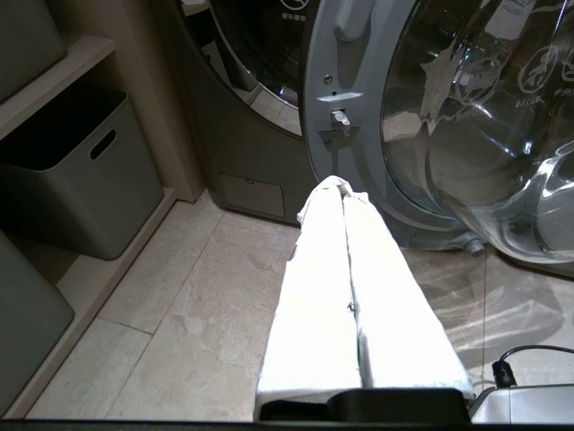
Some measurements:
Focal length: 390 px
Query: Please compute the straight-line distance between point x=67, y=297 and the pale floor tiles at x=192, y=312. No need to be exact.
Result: approx. 29 centimeters
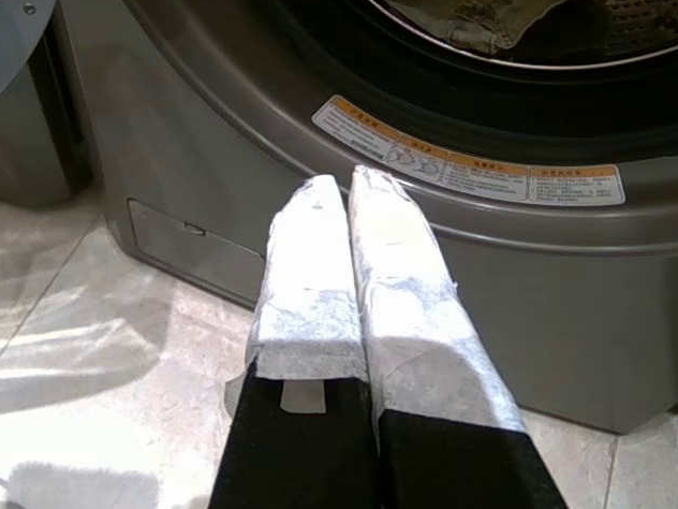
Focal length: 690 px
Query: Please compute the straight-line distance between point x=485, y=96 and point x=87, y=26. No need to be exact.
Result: approx. 32 centimeters
